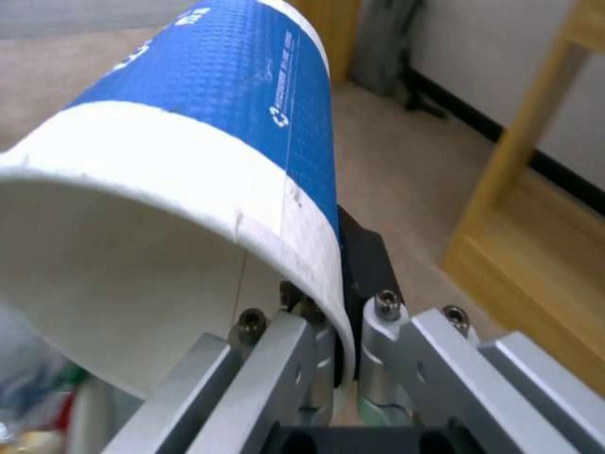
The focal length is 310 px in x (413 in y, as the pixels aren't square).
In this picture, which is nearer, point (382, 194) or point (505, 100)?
point (382, 194)

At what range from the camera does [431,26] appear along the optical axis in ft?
3.791

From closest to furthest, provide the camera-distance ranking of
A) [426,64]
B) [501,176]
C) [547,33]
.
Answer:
[501,176] < [547,33] < [426,64]

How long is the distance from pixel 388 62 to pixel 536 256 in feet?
2.400

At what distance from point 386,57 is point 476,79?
32.5 centimetres

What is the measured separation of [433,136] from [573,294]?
581mm

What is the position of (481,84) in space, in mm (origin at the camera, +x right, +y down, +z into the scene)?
(638, -379, 1084)

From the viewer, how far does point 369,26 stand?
44.32 inches

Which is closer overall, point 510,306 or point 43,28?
point 510,306

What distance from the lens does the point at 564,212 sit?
0.737 metres

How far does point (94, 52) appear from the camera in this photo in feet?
3.312

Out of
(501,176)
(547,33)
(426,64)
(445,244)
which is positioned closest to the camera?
(501,176)

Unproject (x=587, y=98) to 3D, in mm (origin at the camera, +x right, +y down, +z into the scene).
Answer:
(837, -282, 892)

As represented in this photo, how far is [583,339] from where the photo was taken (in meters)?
0.513

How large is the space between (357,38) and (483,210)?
76.7 centimetres

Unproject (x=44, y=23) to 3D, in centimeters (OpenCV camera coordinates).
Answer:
(-91.9, -53.9, 107.6)

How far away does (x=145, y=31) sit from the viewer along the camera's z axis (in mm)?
1177

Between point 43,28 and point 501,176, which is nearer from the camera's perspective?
point 501,176

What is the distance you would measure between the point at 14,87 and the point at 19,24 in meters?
0.370

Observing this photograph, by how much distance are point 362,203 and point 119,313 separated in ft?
2.215

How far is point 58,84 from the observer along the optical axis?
0.866 m

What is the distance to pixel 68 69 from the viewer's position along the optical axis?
3.032 feet

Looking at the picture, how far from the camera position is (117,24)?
3.865 ft
